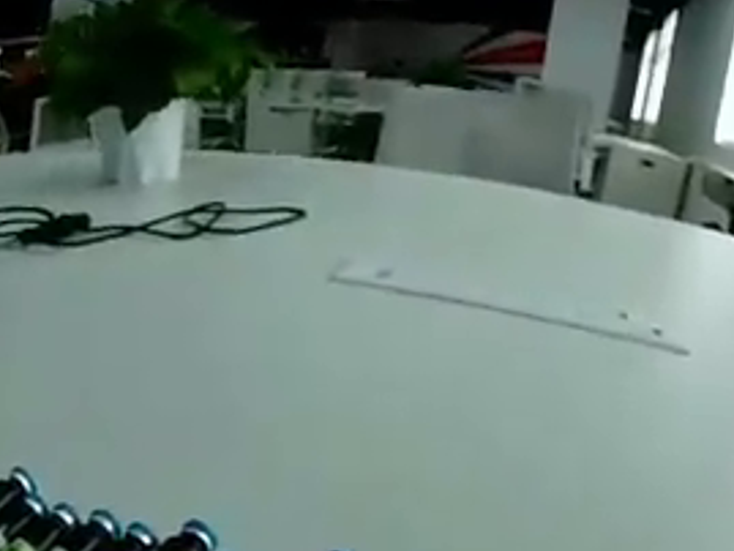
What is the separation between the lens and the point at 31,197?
0.827m

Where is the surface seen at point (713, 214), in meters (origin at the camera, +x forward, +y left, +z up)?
(2.083, -1.401, 0.315)

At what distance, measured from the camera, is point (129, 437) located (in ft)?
0.860

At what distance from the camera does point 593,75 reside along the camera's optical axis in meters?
4.844

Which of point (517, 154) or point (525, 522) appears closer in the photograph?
point (525, 522)

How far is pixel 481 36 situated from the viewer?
5.434 meters

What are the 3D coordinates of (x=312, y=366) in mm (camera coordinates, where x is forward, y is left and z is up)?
(339, 33, -53)

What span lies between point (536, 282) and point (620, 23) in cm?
528.6

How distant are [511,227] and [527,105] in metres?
0.612

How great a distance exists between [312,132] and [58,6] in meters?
3.422

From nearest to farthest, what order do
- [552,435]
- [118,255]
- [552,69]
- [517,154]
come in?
1. [552,435]
2. [118,255]
3. [517,154]
4. [552,69]

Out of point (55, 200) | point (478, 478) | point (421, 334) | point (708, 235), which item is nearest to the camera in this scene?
point (478, 478)

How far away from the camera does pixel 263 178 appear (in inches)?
36.28

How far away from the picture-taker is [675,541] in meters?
0.201

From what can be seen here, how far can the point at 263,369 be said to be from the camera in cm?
33.3

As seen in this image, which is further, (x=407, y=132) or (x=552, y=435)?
(x=407, y=132)

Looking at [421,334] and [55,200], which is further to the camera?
[55,200]

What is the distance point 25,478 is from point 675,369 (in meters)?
0.399

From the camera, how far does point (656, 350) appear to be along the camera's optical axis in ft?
1.285

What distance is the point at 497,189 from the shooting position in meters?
0.960

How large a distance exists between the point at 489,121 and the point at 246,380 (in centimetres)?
102.9

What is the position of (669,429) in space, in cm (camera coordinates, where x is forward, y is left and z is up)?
(28.8, -17.2, -8.4)

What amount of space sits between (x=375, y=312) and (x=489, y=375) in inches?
4.39
